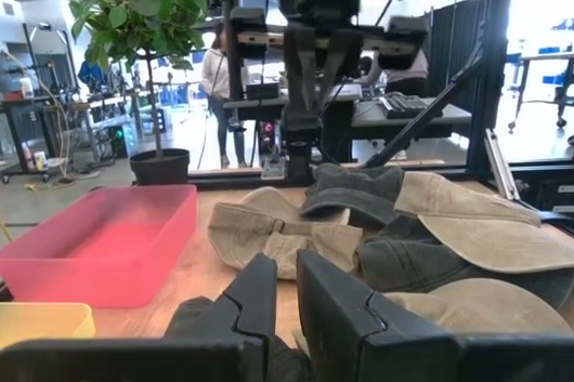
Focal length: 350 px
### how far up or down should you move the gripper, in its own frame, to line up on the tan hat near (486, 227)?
It's 0.100m down.

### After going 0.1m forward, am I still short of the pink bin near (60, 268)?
Yes

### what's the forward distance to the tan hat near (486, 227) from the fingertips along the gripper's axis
Approximately 0.242m.

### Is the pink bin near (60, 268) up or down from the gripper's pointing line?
Go down.

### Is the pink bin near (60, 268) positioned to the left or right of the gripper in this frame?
Easy: left.

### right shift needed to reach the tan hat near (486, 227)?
Yes

